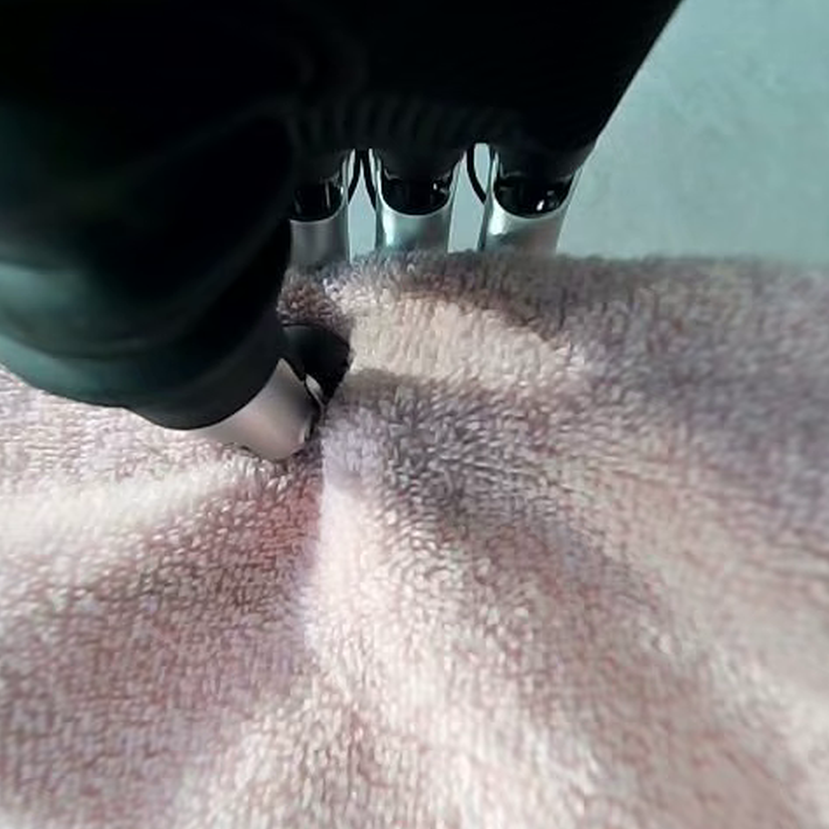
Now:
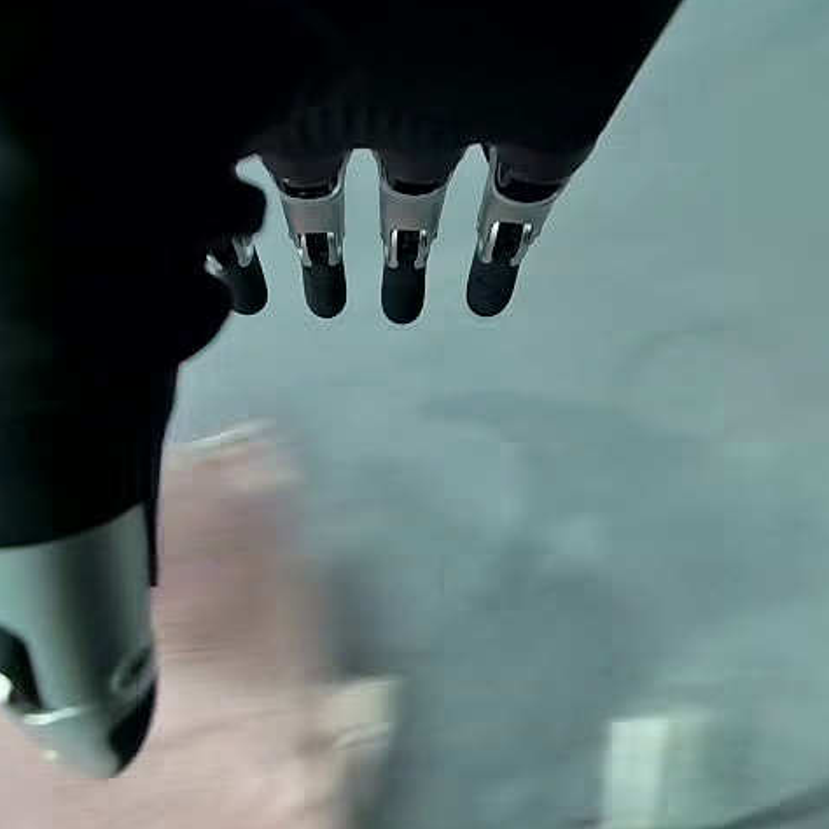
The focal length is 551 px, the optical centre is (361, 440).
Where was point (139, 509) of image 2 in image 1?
on the gripper
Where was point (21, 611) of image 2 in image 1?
moved
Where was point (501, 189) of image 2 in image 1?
on the gripper
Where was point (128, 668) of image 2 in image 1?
on the gripper
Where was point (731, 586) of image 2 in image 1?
out of view
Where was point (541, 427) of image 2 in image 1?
out of view
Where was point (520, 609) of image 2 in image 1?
out of view
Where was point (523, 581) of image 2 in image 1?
out of view
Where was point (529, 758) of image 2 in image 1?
out of view
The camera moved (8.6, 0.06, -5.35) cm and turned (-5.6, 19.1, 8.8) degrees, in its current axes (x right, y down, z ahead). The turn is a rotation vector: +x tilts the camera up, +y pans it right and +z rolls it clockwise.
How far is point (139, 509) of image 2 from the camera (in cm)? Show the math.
Match in image 1: it moves with the camera, so can't triangulate
Depth by eye ≈ 7.5 cm
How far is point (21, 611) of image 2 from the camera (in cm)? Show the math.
Match in image 1: it moved, so can't triangulate
Depth by eye ≈ 6.7 cm
